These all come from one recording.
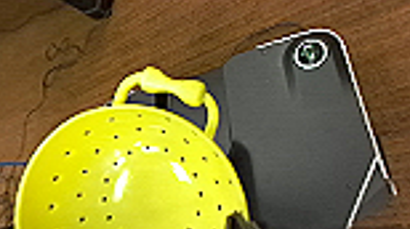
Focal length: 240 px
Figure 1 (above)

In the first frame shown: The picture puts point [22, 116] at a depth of 1262 mm.
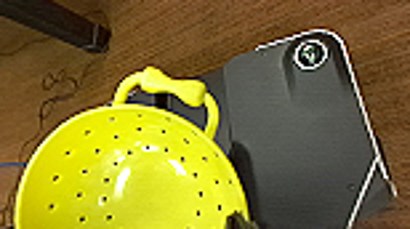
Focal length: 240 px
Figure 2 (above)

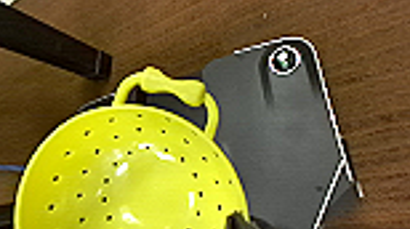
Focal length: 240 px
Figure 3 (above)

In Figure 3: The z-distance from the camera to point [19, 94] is 1124 mm.
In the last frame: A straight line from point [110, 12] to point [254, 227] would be 1074 mm long.
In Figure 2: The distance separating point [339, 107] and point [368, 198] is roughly 143 mm.
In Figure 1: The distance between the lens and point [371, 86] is 582 mm.
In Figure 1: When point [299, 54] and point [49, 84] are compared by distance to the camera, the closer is point [299, 54].
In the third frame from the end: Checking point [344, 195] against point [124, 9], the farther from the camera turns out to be point [124, 9].
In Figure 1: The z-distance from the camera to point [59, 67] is 1154 mm.
